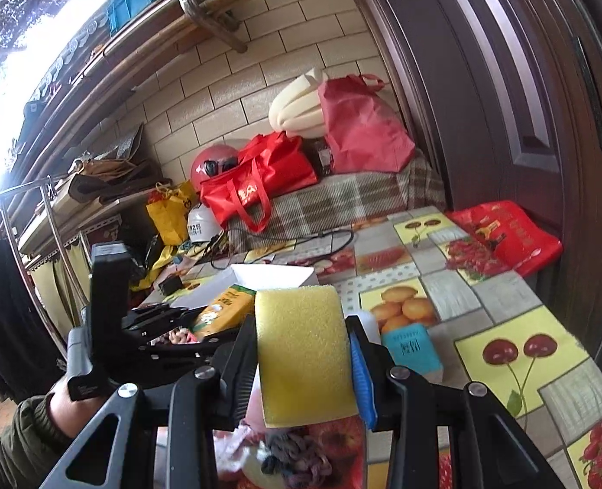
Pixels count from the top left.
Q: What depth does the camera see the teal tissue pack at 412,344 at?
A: 0.228 metres
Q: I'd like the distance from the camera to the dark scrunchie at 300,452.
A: 0.154 metres
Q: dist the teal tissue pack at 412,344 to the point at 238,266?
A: 0.428 metres
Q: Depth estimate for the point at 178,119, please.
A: 1.125 metres
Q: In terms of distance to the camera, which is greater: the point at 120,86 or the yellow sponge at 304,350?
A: the point at 120,86
